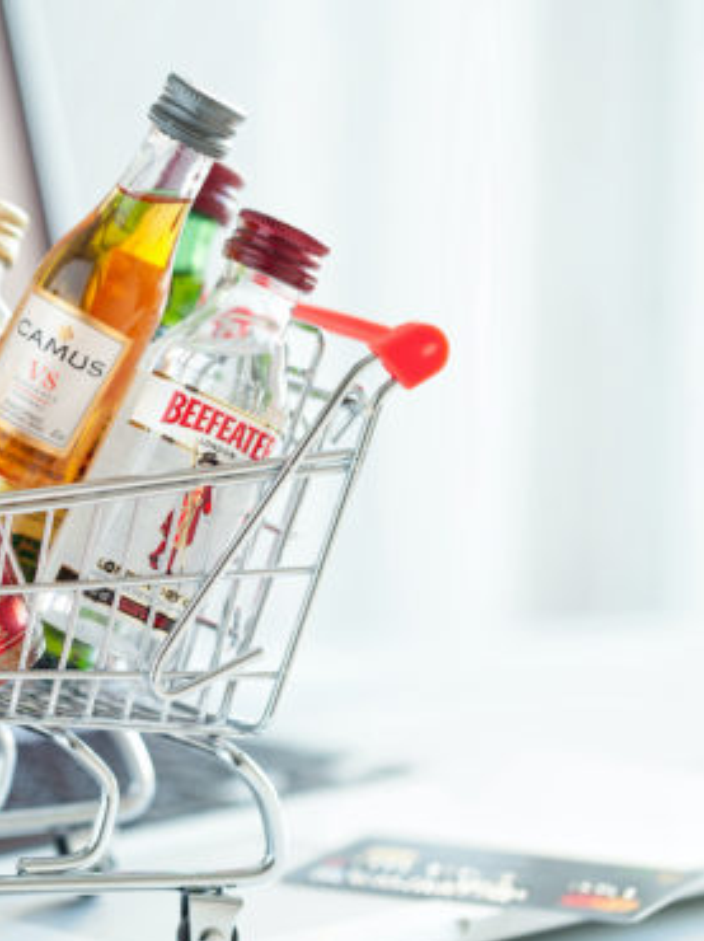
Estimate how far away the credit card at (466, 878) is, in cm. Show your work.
Endpoints: (317, 857), (675, 899)
True size ≈ 9.0 cm
Size in pixels = √((675 - 317)² + (899 - 857)²) = 360 px
Focal length ≈ 3610 px
Distance = focal length · true size / size in pixels = 3610 · 9.0 / 360 = 90.2 cm
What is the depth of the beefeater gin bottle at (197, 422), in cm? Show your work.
Endpoints: (297, 227), (74, 668)
True size ≈ 11.4 cm
Size in pixels = √((297 - 74)² + (668 - 227)²) = 494 px
Distance = focal length · true size / size in pixels = 3610 · 11.4 / 494 = 83.3 cm
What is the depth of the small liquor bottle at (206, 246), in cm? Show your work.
Endpoints: (222, 162), (161, 332)
True size ≈ 4.4 cm
Size in pixels = √((222 - 161)² + (332 - 162)²) = 181 px
Distance = focal length · true size / size in pixels = 3610 · 4.4 / 181 = 87.8 cm
